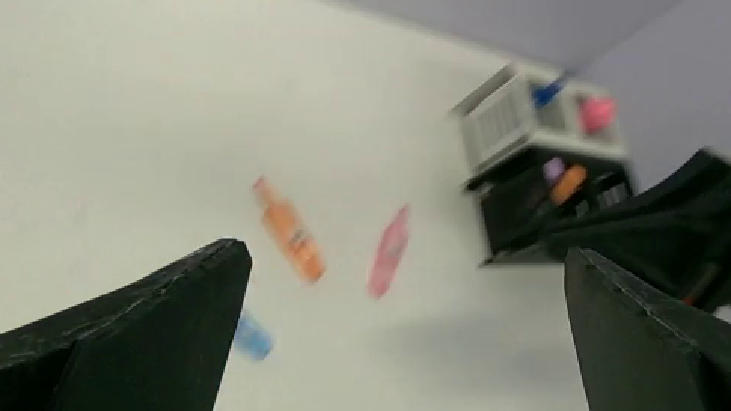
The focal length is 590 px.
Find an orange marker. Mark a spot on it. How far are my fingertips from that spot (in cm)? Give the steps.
Where the fingertips would meet: pixel (402, 257), depth: about 14.9 cm
Orange marker: pixel (281, 219), depth: about 58.3 cm
Forward = object depth - fingertip depth = 58.3 - 14.9 = 43.4 cm
Right of the fingertips: about -13.7 cm
Down from the fingertips: about 1.1 cm
Total distance = sqrt(forward^2 + right^2 + down^2) = sqrt(43.4^2 + (-13.7)^2 + 1.1^2) = 45.5 cm
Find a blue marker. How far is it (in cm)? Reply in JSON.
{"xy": [253, 342], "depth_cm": 52.6}
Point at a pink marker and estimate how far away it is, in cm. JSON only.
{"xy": [394, 238], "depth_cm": 66.0}
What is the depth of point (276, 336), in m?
0.55
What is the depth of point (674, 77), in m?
0.91
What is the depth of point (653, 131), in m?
0.94
